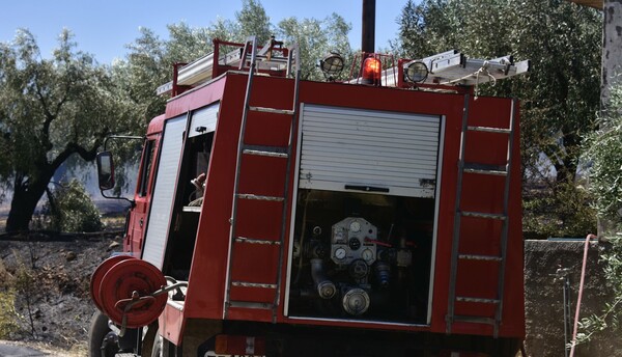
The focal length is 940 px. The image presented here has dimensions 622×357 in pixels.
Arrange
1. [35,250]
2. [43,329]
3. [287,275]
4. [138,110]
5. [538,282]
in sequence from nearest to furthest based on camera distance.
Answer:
[287,275]
[538,282]
[43,329]
[35,250]
[138,110]

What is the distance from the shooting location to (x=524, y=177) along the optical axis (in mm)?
15180

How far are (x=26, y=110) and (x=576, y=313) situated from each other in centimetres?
2599

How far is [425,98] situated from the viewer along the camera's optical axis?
715 centimetres

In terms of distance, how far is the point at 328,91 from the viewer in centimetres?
707

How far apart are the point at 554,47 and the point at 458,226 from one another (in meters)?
14.1

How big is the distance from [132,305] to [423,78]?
3004mm

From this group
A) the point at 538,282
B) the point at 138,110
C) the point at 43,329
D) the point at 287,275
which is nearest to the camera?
the point at 287,275

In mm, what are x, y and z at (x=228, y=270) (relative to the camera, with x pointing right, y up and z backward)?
(-598, -666, -6840)

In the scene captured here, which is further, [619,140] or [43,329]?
[43,329]

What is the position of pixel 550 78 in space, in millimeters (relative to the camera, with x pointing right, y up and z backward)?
(5110, 2130, -20062)

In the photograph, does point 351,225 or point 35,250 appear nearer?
point 351,225

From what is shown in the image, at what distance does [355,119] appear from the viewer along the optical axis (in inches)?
278

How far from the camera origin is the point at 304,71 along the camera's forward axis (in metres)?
27.3

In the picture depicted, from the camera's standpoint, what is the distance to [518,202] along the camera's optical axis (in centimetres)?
718

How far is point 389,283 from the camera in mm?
7566

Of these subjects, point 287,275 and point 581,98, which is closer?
point 287,275

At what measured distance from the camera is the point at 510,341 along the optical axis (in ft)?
23.9

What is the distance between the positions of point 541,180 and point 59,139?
77.7 feet

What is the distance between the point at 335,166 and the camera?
23.0 feet

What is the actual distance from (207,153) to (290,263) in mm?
1903

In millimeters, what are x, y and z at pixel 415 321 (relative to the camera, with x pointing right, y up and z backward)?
(792, -1084, -7164)

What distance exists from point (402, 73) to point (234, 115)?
1848 mm
